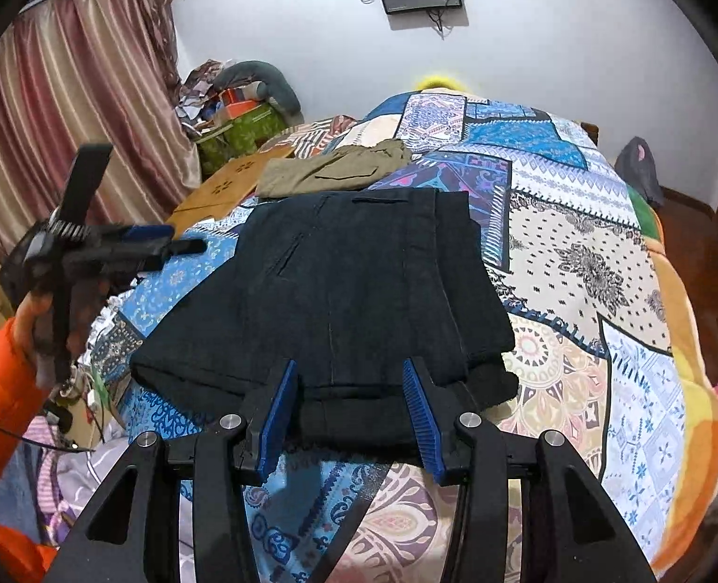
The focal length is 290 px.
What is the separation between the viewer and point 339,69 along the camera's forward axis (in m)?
1.321

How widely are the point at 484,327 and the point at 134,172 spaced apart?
184.5 cm

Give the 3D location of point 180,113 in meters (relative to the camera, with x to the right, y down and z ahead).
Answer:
(-1.153, -1.178, 1.358)

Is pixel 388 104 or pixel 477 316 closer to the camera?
pixel 477 316

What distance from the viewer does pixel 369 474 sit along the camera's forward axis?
0.348ft

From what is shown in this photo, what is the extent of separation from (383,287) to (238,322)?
8.4 cm

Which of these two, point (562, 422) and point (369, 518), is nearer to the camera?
point (369, 518)

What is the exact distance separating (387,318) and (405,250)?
0.164 ft

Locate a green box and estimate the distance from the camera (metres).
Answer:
(240, 130), 1.365 metres

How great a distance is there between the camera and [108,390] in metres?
0.224

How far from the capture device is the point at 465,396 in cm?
11.7

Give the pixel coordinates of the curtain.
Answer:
(76, 125)

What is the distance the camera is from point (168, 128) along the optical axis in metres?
1.299

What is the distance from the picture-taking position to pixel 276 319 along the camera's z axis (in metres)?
0.149

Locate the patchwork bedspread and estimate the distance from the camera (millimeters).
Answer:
(583,266), 232 millimeters

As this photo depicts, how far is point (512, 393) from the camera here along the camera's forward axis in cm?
11.7

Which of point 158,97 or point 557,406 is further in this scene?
point 158,97

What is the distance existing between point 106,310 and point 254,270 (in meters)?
0.840

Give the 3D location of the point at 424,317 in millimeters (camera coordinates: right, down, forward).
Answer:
(32, 13, 139)

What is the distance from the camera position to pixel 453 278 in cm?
15.8
